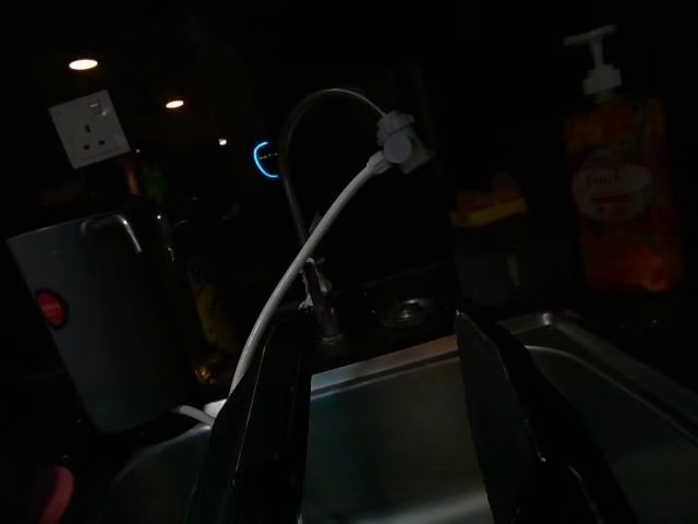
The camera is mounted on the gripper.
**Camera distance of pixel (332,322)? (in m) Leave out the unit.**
0.536

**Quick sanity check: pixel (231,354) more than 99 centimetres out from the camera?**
No

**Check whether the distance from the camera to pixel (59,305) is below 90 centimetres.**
Yes

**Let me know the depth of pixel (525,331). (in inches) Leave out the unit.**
19.4

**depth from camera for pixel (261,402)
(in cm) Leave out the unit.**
7.1

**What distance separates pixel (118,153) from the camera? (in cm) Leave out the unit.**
55.5

